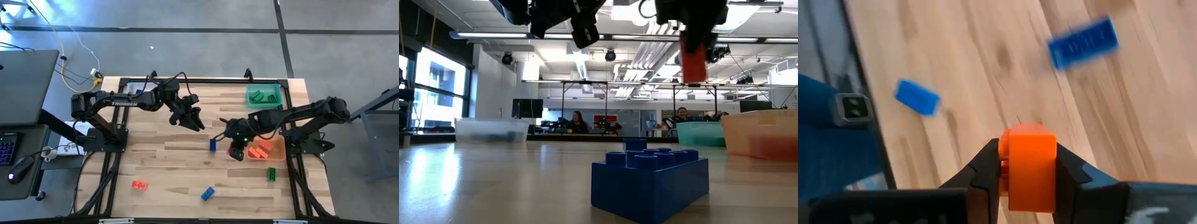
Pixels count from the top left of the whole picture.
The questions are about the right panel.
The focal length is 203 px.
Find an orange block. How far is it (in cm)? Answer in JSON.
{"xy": [1030, 164], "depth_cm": 8.0}
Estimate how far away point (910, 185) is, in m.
0.328
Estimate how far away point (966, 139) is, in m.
0.287
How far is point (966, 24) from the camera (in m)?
0.282
